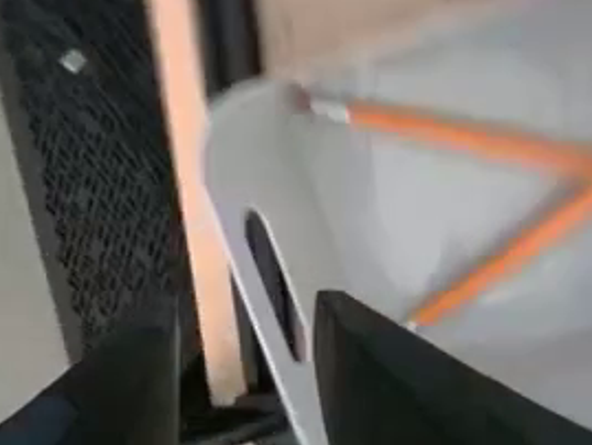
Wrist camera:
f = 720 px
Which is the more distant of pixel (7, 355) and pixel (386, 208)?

Pixel (7, 355).

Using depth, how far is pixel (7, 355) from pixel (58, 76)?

1109 mm.

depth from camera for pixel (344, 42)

274 mm.

